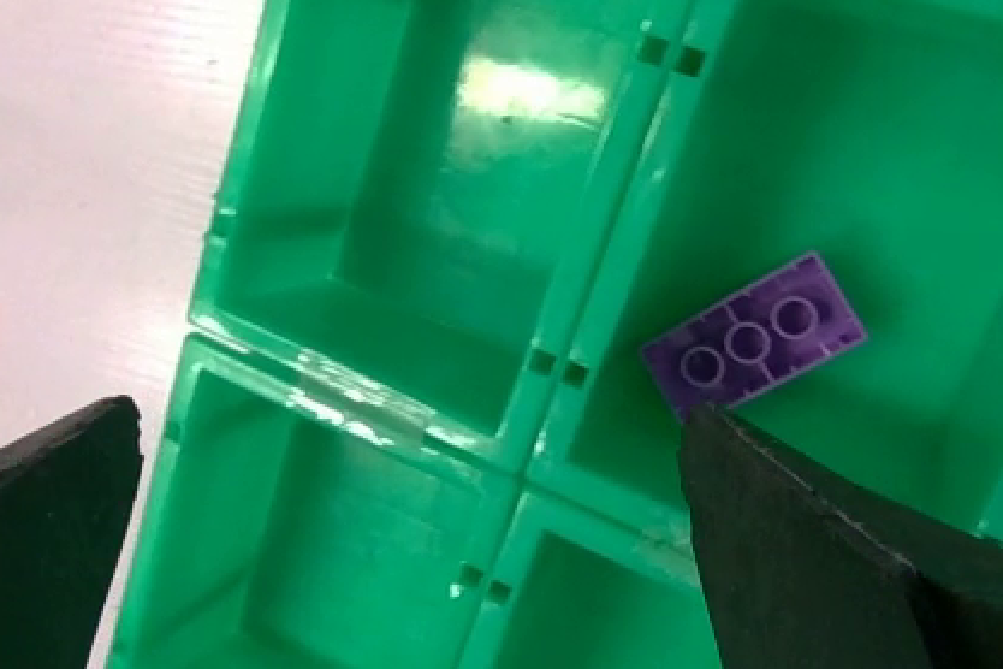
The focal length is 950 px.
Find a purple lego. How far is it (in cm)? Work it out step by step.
Location: (787, 321)
Edge pixels: (661, 392), (841, 294)
Span in pixels = √((841 − 661)² + (392 − 294)²) = 205 px
True span ≈ 6.3 cm
Depth = focal length × true span / span in pixels = 950 × 6.3 / 205 = 29.2 cm
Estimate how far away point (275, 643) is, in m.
0.408
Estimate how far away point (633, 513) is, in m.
0.262
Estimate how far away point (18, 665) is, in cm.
10.8
